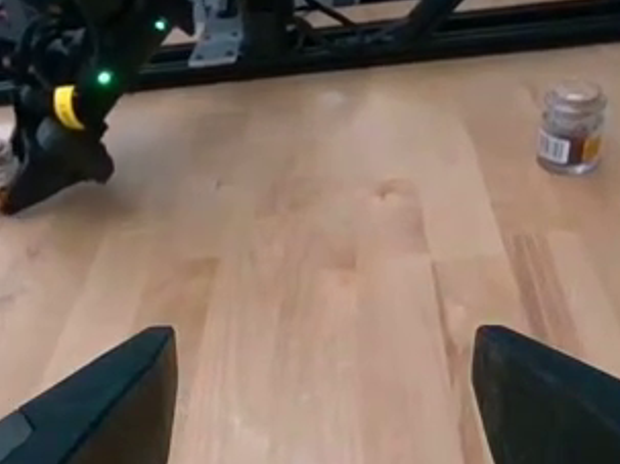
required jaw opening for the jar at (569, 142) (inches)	1.6
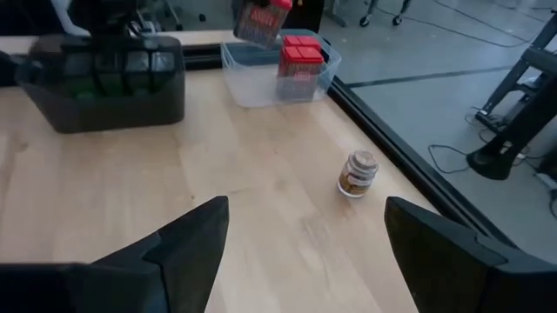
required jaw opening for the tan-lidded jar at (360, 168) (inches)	1.6
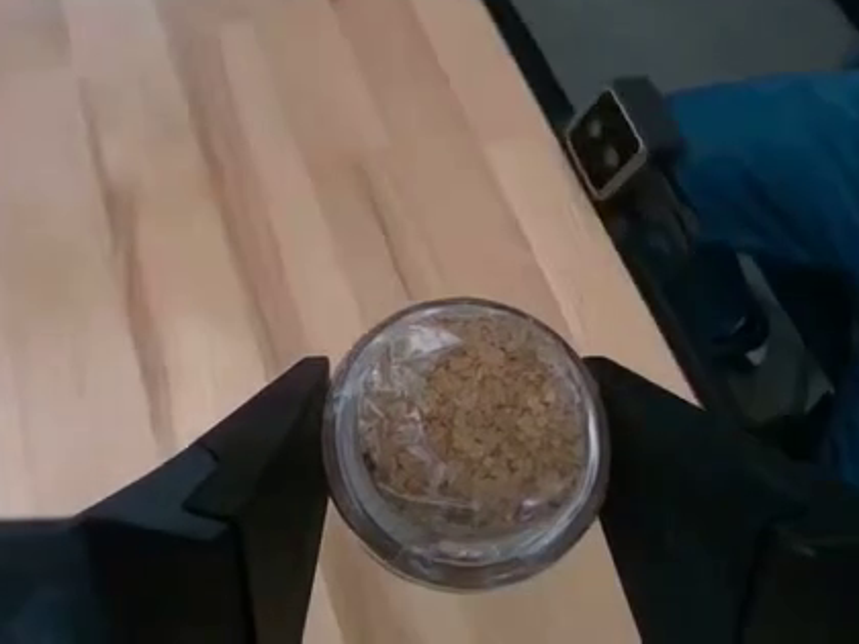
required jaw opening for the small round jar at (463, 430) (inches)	1.5
